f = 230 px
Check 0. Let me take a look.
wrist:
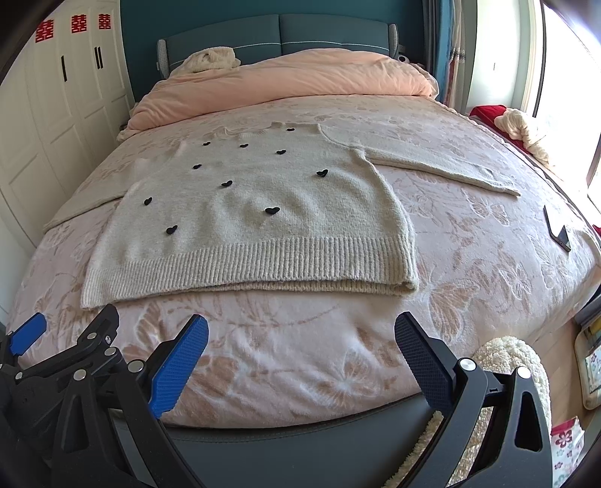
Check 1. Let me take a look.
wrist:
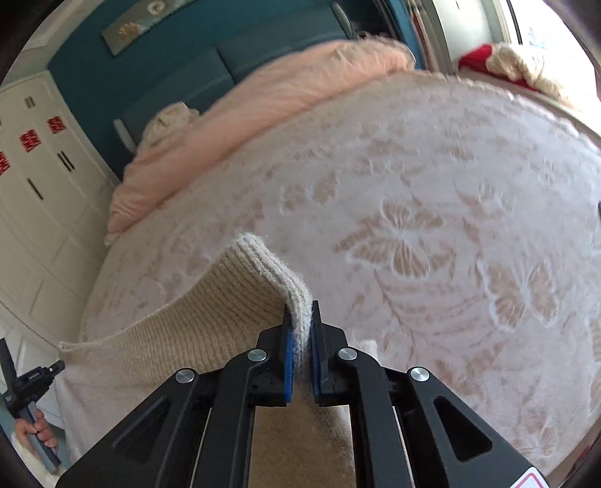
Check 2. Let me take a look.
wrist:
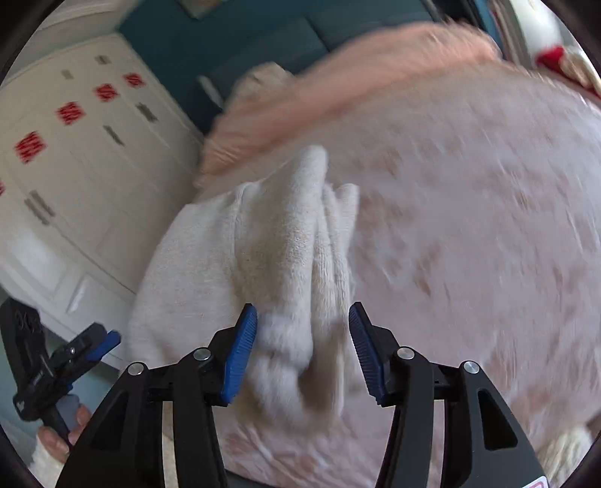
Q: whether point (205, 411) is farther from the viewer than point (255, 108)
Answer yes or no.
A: No.
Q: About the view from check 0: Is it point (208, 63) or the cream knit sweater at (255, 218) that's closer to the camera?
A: cream knit sweater at (255, 218)
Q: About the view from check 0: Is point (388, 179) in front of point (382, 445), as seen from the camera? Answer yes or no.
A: No.
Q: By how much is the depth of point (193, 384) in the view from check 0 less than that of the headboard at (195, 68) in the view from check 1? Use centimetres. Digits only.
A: 96.2
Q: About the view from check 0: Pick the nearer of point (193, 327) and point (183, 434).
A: point (193, 327)
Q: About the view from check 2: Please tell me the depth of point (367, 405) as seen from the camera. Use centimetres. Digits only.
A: 20.5
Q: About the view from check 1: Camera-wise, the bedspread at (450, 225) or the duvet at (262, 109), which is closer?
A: bedspread
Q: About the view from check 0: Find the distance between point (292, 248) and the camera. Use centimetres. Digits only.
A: 27.2
